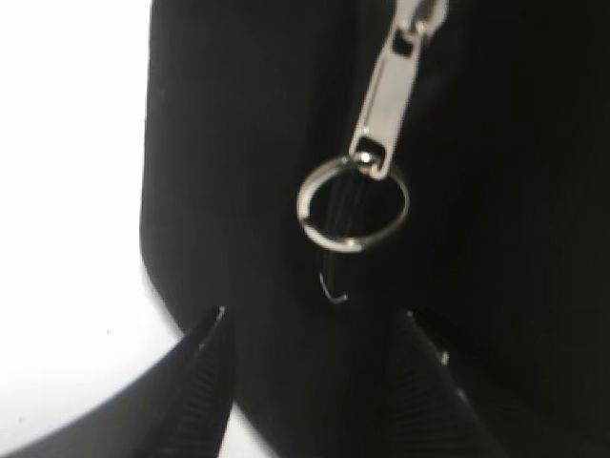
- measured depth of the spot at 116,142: 23.2 centimeters
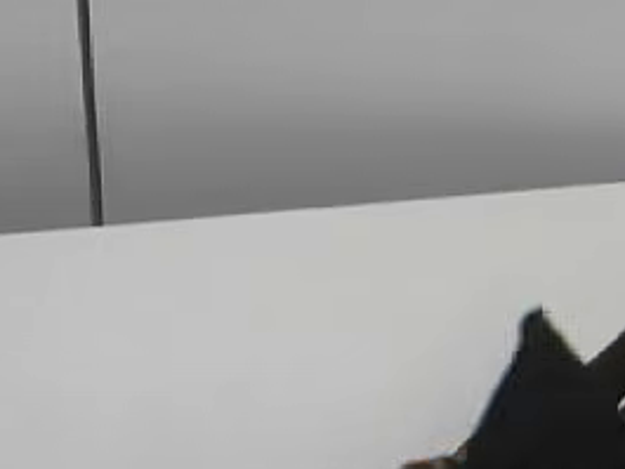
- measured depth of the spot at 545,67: 58.5 centimeters
